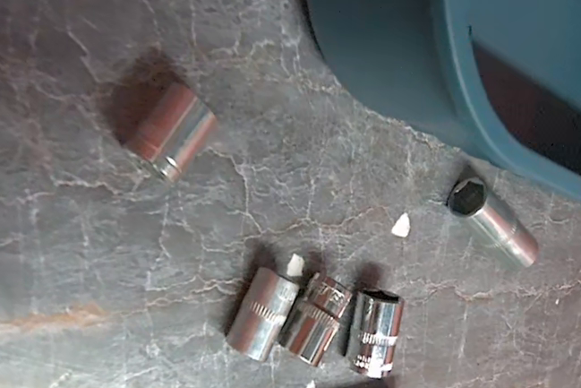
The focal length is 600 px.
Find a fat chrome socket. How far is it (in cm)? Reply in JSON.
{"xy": [376, 323], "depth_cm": 20.5}
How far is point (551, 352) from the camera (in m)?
0.309
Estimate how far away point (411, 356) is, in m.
0.241
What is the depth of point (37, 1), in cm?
13.3
